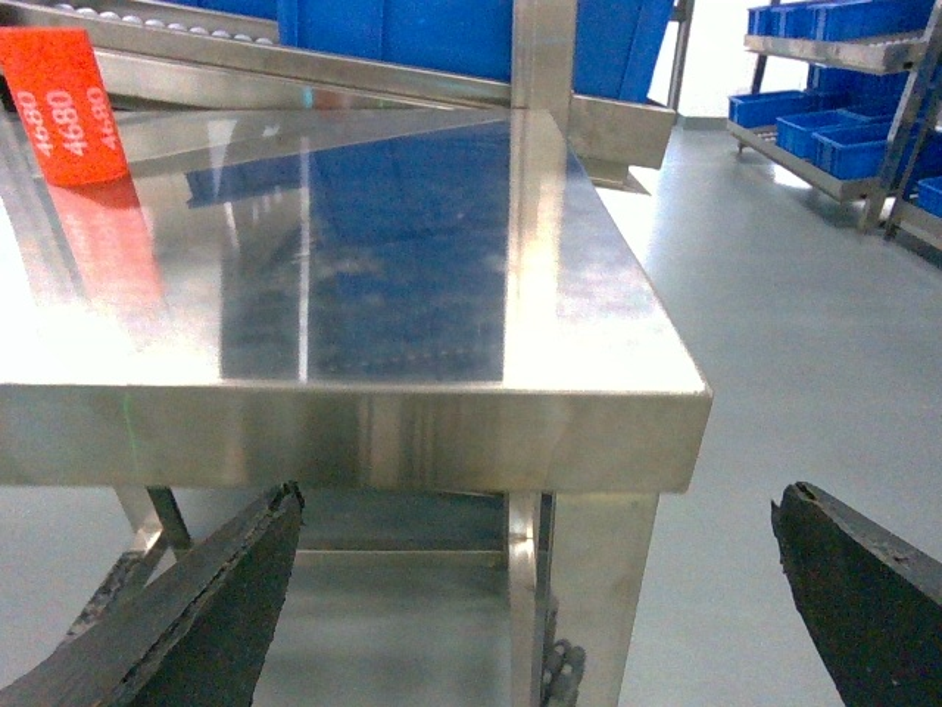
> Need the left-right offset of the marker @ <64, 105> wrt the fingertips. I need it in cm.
25.7 to the left
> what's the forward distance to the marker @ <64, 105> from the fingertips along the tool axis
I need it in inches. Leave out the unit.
11.6
